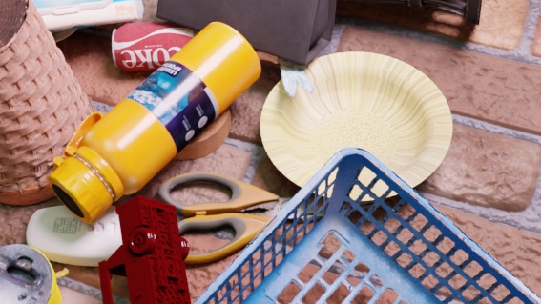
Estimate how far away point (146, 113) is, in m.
0.822
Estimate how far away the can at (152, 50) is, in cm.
96.6
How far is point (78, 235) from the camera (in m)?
0.834
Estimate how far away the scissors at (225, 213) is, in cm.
84.0
